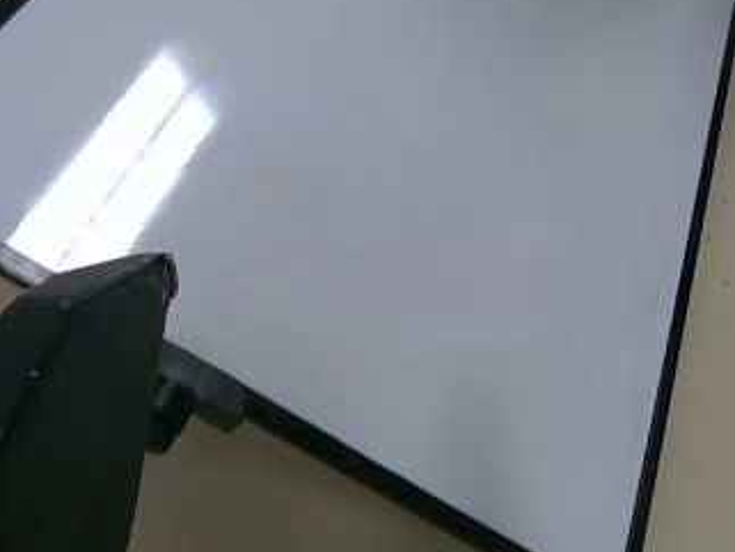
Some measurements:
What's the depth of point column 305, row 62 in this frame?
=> 0.24 m
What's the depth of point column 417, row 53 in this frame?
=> 0.26 m
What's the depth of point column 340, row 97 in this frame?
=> 0.24 m
